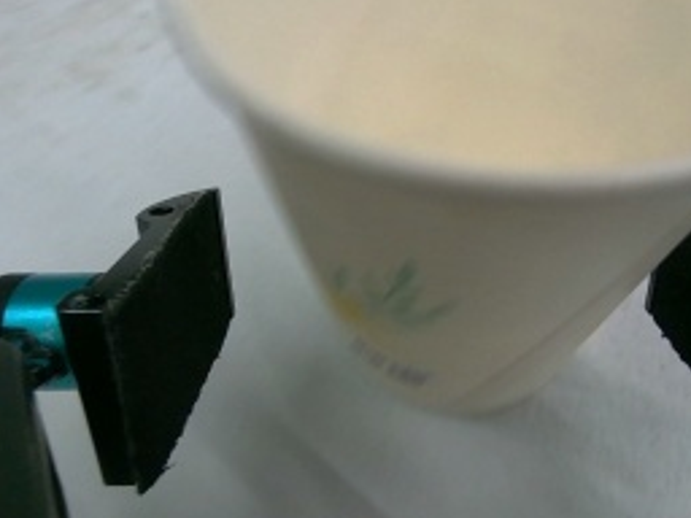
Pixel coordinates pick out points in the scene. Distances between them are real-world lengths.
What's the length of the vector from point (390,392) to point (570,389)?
~3.6 cm
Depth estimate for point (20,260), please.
~14.2 cm
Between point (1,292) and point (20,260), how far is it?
~6.6 cm
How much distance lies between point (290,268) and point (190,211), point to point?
~4.2 cm
